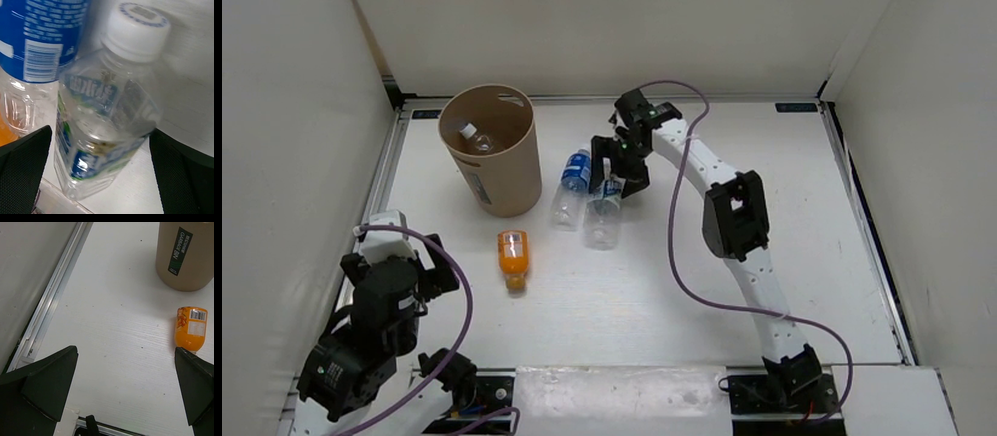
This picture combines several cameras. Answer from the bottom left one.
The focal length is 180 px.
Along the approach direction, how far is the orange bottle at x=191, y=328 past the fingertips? approximately 5.7 inches
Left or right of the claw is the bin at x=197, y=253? right
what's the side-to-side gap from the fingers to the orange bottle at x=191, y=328 right 4.9 inches
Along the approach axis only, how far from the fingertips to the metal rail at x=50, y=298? approximately 11.0 inches
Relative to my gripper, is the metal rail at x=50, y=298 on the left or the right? left
